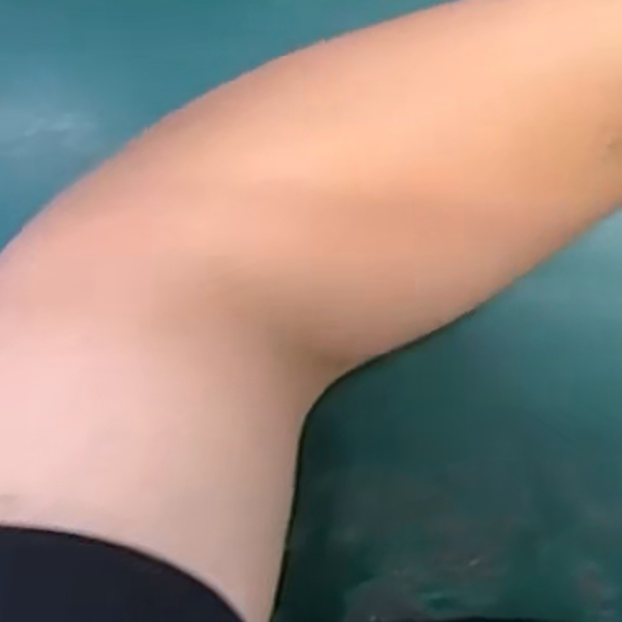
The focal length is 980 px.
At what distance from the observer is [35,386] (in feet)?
0.726

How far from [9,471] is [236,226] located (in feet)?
0.234

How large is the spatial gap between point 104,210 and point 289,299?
0.165 feet

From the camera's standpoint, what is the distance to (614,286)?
1.009ft

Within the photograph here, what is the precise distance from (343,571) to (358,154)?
146 millimetres

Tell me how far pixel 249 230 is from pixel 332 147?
0.097 ft

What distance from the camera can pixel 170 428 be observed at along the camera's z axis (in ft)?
0.715

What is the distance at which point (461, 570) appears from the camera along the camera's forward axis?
323mm

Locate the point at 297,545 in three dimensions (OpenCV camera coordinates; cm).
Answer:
(-0.3, 7.1, 32.1)

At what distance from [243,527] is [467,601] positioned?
12.5cm

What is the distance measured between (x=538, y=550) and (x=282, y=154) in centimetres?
15.8

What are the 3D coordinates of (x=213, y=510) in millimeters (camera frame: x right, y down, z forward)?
(-20, 41, 216)

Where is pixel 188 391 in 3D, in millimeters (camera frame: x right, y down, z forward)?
(-26, 17, 223)

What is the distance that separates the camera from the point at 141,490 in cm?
20.9

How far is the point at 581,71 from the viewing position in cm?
24.2

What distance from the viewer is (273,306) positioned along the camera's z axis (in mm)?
236

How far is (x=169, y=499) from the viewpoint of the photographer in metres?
0.210

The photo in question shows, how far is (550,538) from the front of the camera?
1.038 ft
